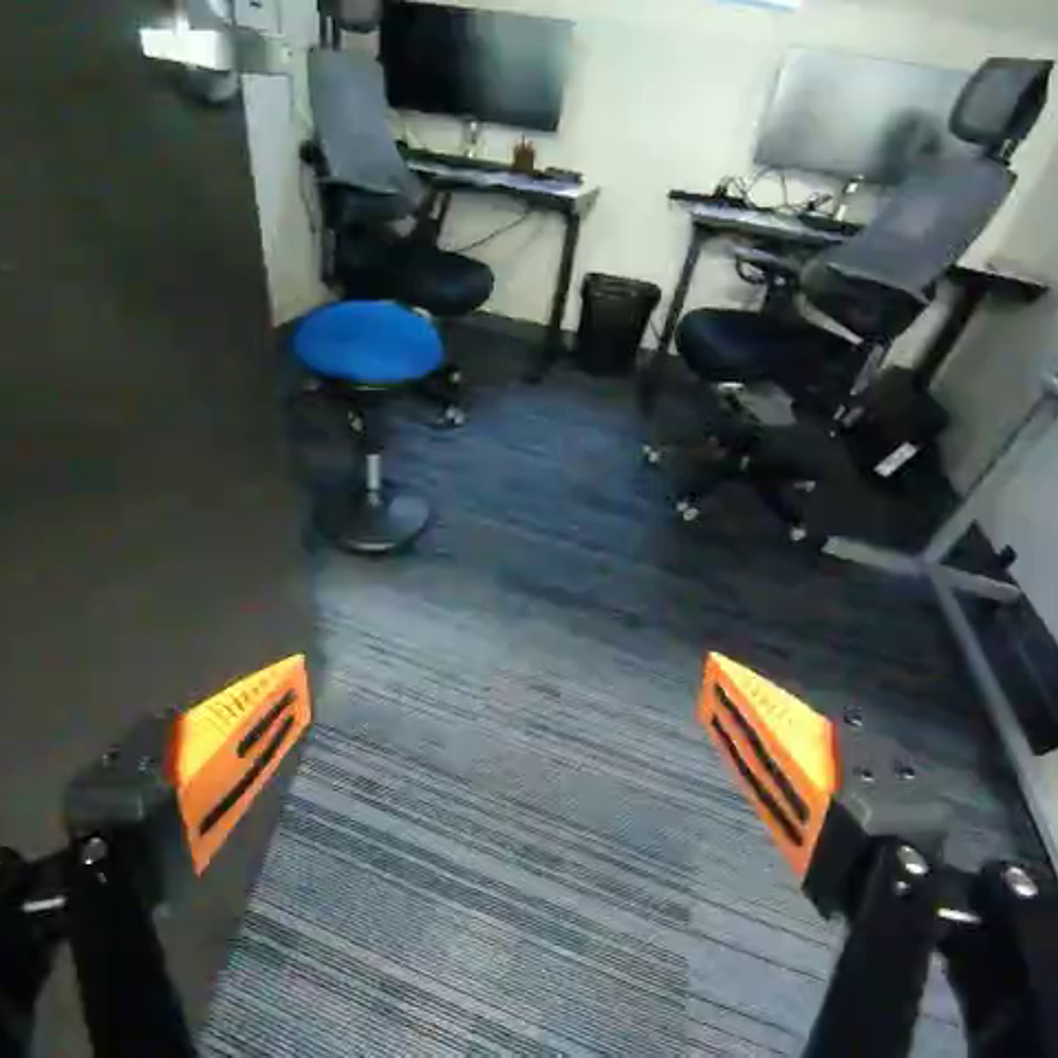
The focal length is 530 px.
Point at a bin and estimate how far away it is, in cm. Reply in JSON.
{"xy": [618, 303], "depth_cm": 245.6}
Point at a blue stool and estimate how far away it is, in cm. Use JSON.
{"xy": [369, 351], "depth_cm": 110.5}
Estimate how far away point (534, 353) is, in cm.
273.9
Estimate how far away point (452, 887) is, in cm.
85.1
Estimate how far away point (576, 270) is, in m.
2.66
